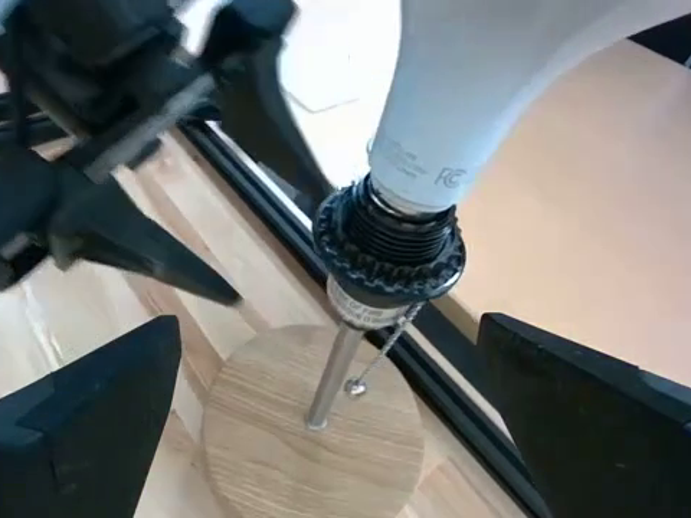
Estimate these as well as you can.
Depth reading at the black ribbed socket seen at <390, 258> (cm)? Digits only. 14.9
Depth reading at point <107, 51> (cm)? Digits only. 17.7
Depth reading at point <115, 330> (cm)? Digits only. 34.1
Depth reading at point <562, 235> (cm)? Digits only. 50.0
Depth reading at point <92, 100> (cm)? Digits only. 18.3
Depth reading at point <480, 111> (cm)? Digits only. 11.1
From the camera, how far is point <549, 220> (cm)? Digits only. 51.2
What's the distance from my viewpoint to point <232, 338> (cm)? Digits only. 35.6
